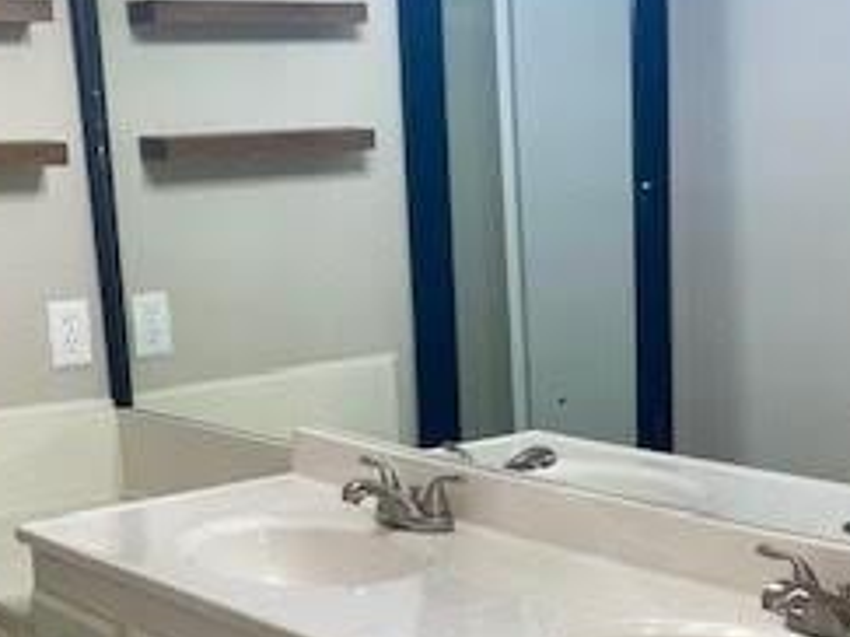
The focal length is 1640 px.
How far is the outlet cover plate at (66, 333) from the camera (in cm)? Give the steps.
Endpoints: (67, 299), (72, 369)
Physical size ≈ 12.8 cm
Apparent size = √((72 - 67)² + (369 - 299)²) = 70 px
Distance from the camera = focal length × physical size / apparent size = 1640 × 12.8 / 70 = 299.9 cm
